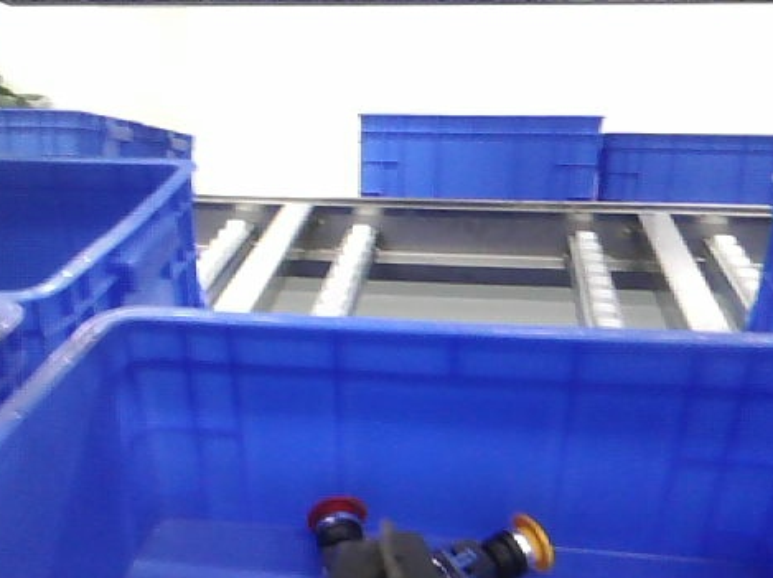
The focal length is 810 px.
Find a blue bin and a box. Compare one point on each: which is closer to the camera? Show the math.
Blue bin: pixel (505, 157), depth ≈ 145.1 cm
Box: pixel (71, 239), depth ≈ 82.4 cm
Depths: 82.4 < 145.1
Closer: box
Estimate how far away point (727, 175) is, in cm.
171.0
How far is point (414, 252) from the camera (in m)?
1.142
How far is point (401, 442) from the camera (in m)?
0.506
